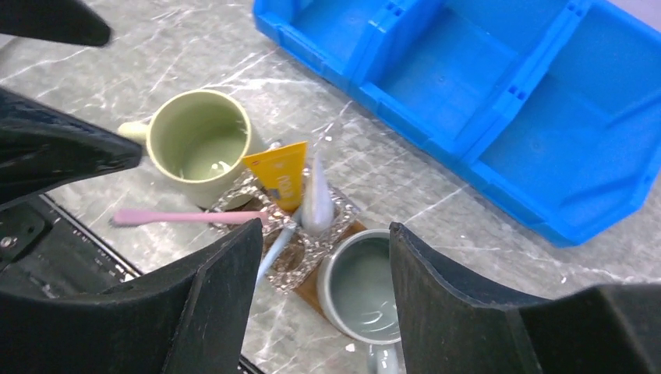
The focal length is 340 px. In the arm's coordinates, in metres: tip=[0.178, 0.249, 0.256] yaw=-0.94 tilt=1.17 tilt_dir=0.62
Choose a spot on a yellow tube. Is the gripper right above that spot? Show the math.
Yellow tube: pixel (276, 165)
Going straight down, the gripper lands at: (326, 257)
Gap right in the image ≈ -0.037 m
Gap up in the image ≈ 0.062 m
Image right, in the arm's axes = (cos(yaw), sin(yaw)) = (cos(-0.94), sin(-0.94)) = (0.590, -0.808)
Image up, in the arm's axes = (-sin(yaw), cos(yaw)) = (0.808, 0.590)
Move = gap right · image right + gap up · image up = -0.037 · (0.590, -0.808) + 0.062 · (0.808, 0.590) = (0.028, 0.066) m
Target = tip + move = (0.178, 0.249) + (0.028, 0.066) = (0.206, 0.315) m
Distance to move = √(0.028² + 0.066²) = 0.072 m
Lined up (within 0.02 m)? 0.072 ≥ 0.02, so no
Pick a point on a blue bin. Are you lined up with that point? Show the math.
Blue bin: pixel (513, 83)
Going straight down, the gripper lands at: (326, 257)
Gap right in the image ≈ 0.184 m
Gap up in the image ≈ 0.171 m
Image right, in the arm's axes = (cos(yaw), sin(yaw)) = (cos(-0.94), sin(-0.94)) = (0.590, -0.808)
Image up, in the arm's axes = (-sin(yaw), cos(yaw)) = (0.808, 0.590)
Move = gap right · image right + gap up · image up = 0.184 · (0.590, -0.808) + 0.171 · (0.808, 0.590) = (0.247, -0.048) m
Target = tip + move = (0.178, 0.249) + (0.247, -0.048) = (0.425, 0.201) m
Distance to move = √(0.247² + (-0.048)²) = 0.252 m
Lined up (within 0.02 m)? 0.252 ≥ 0.02, so no
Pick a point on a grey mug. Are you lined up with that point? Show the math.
Grey mug: pixel (354, 280)
Going straight down, the gripper lands at: (326, 257)
Gap right in the image ≈ 0.028 m
Gap up in the image ≈ -0.017 m
Image right, in the arm's axes = (cos(yaw), sin(yaw)) = (cos(-0.94), sin(-0.94)) = (0.590, -0.808)
Image up, in the arm's axes = (-sin(yaw), cos(yaw)) = (0.808, 0.590)
Move = gap right · image right + gap up · image up = 0.028 · (0.590, -0.808) + (-0.017) · (0.808, 0.590) = (0.003, -0.033) m
Target = tip + move = (0.178, 0.249) + (0.003, -0.033) = (0.181, 0.216) m
Distance to move = √(0.003² + (-0.033)²) = 0.033 m
Lined up (within 0.02 m)? 0.033 ≥ 0.02, so no
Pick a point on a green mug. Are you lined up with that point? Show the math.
Green mug: pixel (198, 136)
Going straight down, the gripper lands at: (326, 257)
Gap right in the image ≈ -0.141 m
Gap up in the image ≈ 0.133 m
Image right, in the arm's axes = (cos(yaw), sin(yaw)) = (cos(-0.94), sin(-0.94)) = (0.590, -0.808)
Image up, in the arm's axes = (-sin(yaw), cos(yaw)) = (0.808, 0.590)
Move = gap right · image right + gap up · image up = -0.141 · (0.590, -0.808) + 0.133 · (0.808, 0.590) = (0.024, 0.192) m
Target = tip + move = (0.178, 0.249) + (0.024, 0.192) = (0.202, 0.441) m
Distance to move = √(0.024² + 0.192²) = 0.193 m
Lined up (within 0.02 m)? 0.193 ≥ 0.02, so no
